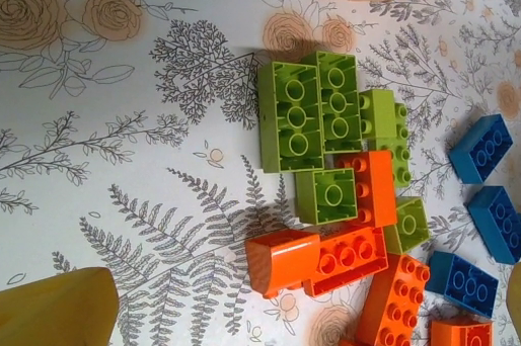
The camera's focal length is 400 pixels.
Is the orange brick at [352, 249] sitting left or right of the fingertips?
right
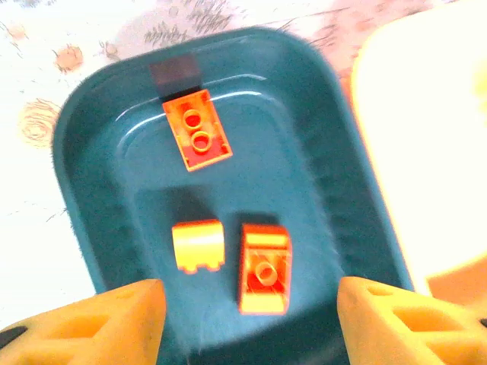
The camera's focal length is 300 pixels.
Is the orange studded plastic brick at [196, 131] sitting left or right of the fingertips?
left
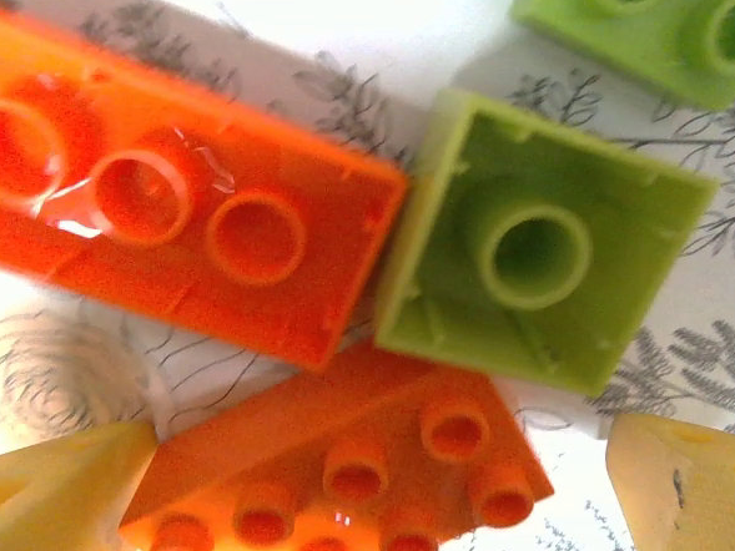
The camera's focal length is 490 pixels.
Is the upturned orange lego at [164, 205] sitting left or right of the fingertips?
left
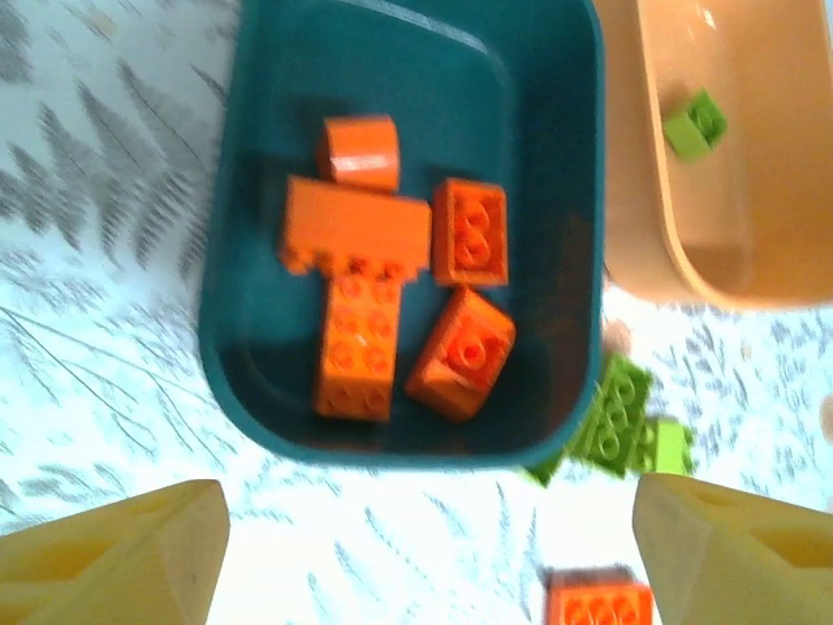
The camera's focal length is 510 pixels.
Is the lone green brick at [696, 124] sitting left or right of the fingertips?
right
